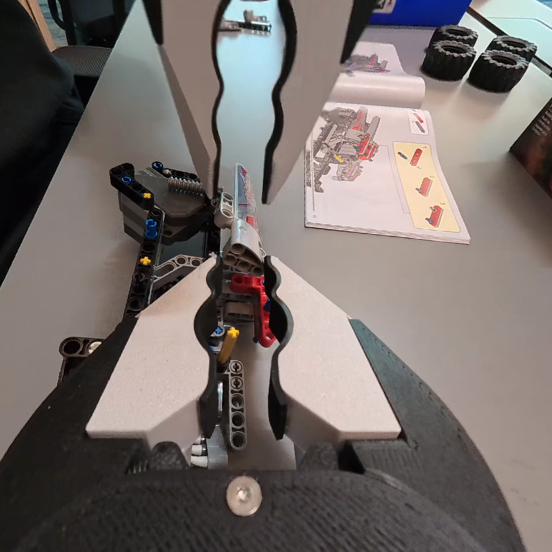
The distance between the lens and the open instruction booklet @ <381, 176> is 29.0 cm.
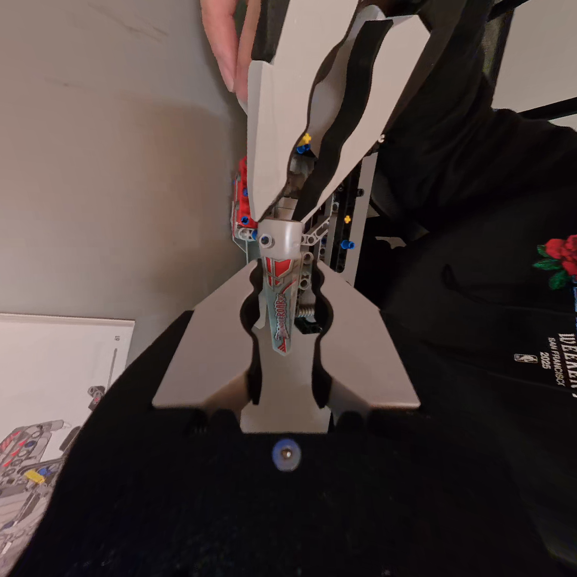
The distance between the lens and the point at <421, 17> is 10.1 cm.
